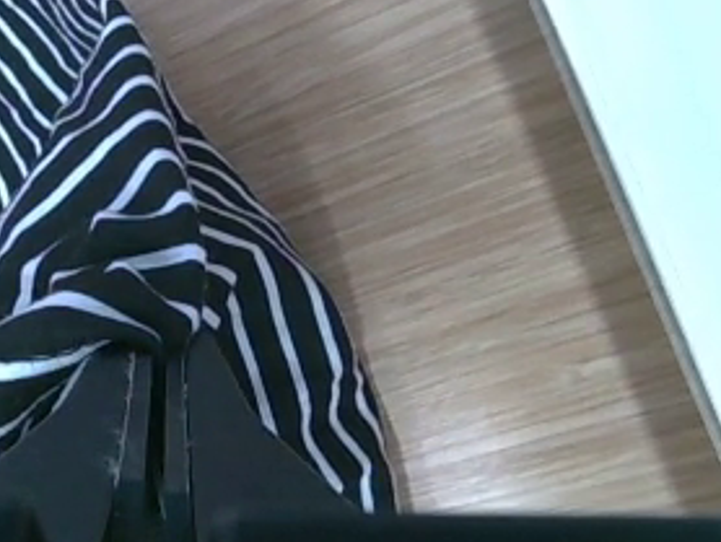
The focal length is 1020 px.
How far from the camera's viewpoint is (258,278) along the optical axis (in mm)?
210

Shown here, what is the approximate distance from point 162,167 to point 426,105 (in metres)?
0.102

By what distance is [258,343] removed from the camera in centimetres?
20.1

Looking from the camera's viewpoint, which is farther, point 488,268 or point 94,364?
point 488,268

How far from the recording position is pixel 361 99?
254 mm

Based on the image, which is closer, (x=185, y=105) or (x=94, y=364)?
(x=94, y=364)

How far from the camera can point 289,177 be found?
260mm

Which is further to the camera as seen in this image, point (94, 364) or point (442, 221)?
point (442, 221)

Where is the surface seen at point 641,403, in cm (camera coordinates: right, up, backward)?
(6.3, -3.0, -24.8)

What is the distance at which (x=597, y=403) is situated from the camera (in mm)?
251

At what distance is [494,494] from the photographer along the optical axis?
0.847ft

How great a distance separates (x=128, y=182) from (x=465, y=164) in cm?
10.8

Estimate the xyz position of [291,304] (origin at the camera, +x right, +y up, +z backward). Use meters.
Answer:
(-0.015, -0.007, -0.217)

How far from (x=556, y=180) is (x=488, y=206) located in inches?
0.64

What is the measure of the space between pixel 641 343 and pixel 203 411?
0.523ft

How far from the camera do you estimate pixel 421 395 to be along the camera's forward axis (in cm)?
25.9

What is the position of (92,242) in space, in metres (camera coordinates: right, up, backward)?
(-0.040, 0.004, -0.146)

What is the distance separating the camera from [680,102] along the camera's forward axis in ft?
0.671

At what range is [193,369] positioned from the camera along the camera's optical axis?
12.5 centimetres

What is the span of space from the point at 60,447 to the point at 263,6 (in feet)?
0.599

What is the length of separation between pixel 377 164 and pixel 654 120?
0.239ft
